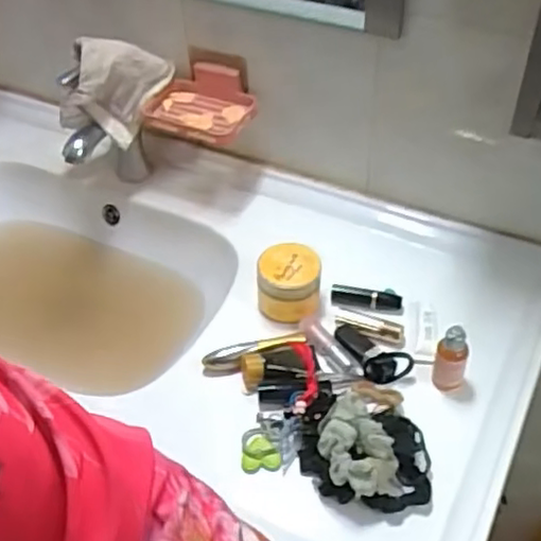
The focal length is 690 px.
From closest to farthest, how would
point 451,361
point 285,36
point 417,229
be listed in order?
point 451,361
point 285,36
point 417,229

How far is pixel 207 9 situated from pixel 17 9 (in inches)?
12.41

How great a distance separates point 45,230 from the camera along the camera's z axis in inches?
38.47

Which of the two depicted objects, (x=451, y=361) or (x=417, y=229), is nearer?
(x=451, y=361)

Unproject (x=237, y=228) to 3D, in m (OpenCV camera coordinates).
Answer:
(-0.043, -0.054, 0.887)

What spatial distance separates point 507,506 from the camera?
1.182m

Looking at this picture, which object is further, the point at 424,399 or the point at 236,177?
the point at 236,177

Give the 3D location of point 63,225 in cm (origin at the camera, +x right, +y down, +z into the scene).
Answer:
(-29.4, -6.4, 97.3)

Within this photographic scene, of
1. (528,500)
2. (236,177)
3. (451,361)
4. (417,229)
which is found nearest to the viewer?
(451,361)

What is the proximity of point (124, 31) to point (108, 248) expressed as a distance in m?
0.291

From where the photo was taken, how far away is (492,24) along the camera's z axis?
0.665 meters

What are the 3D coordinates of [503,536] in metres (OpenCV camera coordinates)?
(0.405, 0.462, 1.227)

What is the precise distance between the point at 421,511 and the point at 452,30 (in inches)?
17.81

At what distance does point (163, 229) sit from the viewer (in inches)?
35.97

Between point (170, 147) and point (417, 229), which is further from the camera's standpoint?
point (170, 147)

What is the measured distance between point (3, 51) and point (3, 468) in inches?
35.55

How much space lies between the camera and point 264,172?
35.79 inches

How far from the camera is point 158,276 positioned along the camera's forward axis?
3.132 feet

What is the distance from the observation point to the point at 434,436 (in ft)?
2.197

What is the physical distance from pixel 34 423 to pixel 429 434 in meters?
0.509

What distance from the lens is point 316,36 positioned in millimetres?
731

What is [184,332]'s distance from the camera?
960 mm

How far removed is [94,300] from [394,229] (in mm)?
430
